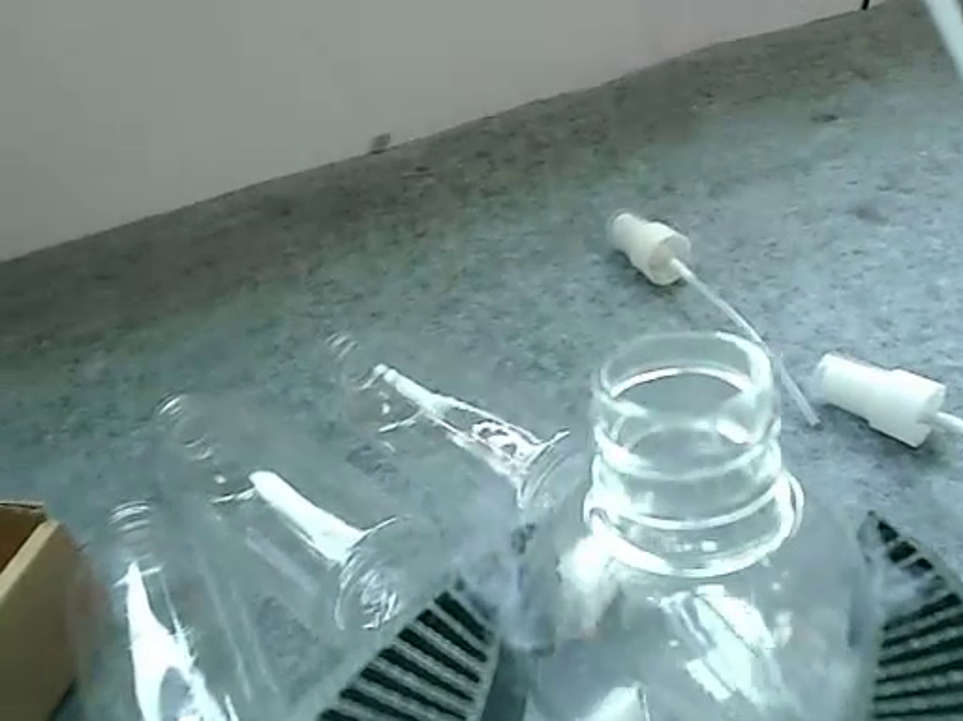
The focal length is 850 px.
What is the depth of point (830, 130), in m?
0.551
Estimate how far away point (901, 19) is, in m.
0.715
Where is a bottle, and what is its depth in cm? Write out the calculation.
Position in the image: (716, 594)
Endpoints: (554, 606), (869, 594)
Span in pixels = √((869 − 554)² + (606 − 594)²) = 315 px
Real span ≈ 4.2 cm
Depth = focal length × real span / span in pixels = 850 × 4.2 / 315 = 11.3 cm
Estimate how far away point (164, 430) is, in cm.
32.0
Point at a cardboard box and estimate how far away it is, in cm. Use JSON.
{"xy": [40, 556], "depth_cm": 22.9}
